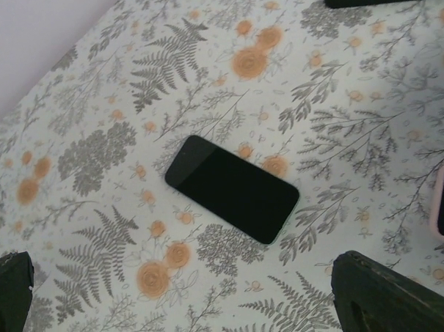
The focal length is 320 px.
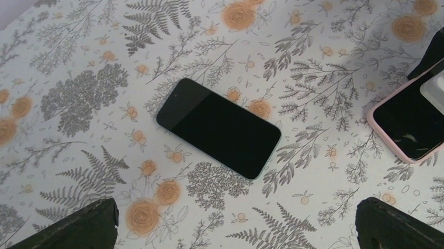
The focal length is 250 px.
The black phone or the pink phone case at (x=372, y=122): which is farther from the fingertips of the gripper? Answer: The pink phone case
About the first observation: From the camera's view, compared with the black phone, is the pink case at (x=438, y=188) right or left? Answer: Right
